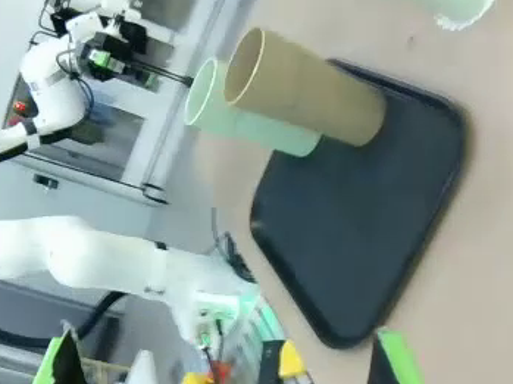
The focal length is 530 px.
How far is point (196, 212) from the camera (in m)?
3.643
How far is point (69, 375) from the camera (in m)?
0.124
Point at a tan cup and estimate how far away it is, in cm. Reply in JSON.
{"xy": [277, 80], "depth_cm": 48.6}
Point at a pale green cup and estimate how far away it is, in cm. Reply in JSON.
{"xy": [207, 111], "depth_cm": 60.0}
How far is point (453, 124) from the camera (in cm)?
43.4
